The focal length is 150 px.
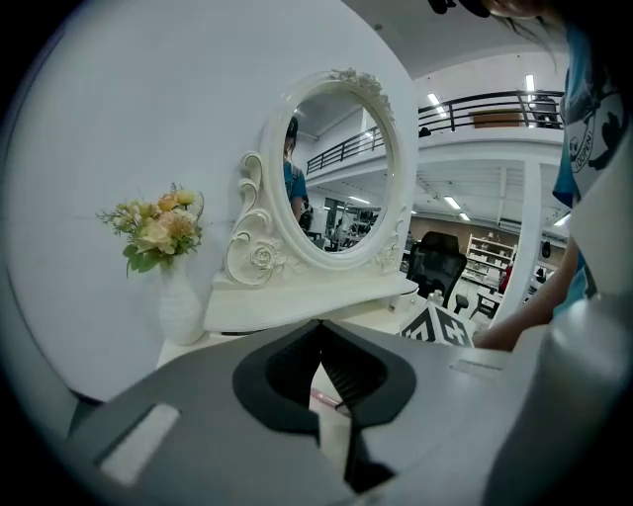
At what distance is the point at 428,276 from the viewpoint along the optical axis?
3.837 feet

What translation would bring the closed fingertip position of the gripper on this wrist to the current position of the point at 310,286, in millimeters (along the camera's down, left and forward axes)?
(55, 34, 336)

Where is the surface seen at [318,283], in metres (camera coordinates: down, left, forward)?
(0.103, -0.001, 0.462)

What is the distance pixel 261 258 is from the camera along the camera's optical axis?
1.107ft

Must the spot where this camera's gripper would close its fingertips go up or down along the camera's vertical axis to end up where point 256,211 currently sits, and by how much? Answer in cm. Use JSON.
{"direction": "up", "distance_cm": 14.1}

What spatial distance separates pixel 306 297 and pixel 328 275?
125mm

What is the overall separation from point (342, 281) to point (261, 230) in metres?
0.316

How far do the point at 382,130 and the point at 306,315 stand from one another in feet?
2.308

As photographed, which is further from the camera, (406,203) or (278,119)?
(406,203)

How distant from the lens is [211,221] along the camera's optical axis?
30.6 cm

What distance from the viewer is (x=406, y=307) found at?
51.5 centimetres

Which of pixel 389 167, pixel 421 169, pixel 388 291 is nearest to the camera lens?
pixel 388 291

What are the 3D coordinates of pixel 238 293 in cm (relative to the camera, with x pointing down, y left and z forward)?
(10.6, 19.9, 33.8)

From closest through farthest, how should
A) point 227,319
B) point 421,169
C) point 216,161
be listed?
point 227,319 < point 216,161 < point 421,169

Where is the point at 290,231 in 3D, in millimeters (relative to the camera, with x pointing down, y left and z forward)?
(-47, 71, 364)

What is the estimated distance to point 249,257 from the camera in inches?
13.13

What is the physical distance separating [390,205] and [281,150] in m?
0.464

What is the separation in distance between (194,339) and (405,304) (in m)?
0.657

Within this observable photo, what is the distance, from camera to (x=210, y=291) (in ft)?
1.054

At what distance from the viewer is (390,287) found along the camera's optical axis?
1.705 feet

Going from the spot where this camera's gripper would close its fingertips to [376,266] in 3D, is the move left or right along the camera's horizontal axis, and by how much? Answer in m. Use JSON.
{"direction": "right", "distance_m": 0.228}

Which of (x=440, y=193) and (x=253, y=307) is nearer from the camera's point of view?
(x=253, y=307)

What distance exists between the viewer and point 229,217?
321mm

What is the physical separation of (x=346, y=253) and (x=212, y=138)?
508 mm

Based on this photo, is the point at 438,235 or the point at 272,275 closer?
the point at 272,275

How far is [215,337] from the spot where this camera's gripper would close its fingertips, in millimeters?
238

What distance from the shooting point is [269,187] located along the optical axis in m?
0.313
